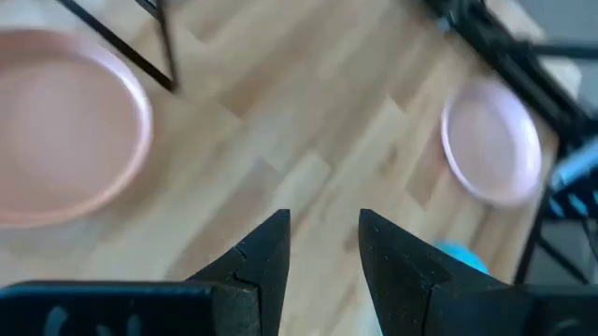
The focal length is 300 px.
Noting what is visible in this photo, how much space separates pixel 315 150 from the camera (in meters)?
0.382

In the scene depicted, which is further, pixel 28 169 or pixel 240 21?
pixel 240 21

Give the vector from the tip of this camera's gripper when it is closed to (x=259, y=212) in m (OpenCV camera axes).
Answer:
(-0.057, 0.028, 0.233)

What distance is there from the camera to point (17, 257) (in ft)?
0.860

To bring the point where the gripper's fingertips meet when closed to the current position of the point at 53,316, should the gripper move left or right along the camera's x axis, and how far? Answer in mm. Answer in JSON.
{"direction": "left", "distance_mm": 39}

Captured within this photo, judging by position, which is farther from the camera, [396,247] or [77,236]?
[77,236]

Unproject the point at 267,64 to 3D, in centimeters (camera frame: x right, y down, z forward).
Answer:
(-4.2, -13.4, 38.3)

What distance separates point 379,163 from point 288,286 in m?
0.198

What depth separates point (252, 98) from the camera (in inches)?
14.44

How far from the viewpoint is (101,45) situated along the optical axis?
31.9cm

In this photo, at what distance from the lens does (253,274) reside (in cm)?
6.1

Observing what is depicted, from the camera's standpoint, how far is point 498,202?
45.4 cm

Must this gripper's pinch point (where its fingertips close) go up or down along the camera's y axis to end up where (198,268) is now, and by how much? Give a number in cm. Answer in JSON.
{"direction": "down", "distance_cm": 8.1}

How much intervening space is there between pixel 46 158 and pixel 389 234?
33.3 cm

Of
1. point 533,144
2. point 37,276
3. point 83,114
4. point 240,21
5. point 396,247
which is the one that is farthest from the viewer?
point 533,144

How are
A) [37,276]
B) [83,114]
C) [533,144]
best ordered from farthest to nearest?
[533,144]
[83,114]
[37,276]

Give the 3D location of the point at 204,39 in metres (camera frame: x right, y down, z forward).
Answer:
(-0.116, -0.157, 0.360)

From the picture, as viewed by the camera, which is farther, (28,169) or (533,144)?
(533,144)

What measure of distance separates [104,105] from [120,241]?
0.139m

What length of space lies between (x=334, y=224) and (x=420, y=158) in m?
0.168

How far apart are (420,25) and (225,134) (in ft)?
1.233

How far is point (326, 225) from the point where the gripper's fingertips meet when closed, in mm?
262

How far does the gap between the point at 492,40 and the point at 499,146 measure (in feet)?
0.587

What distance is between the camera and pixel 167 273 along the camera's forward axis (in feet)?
0.981

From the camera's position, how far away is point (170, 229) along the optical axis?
308mm

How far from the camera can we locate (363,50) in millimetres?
441

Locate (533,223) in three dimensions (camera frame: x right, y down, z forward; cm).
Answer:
(38.2, 8.7, 49.0)
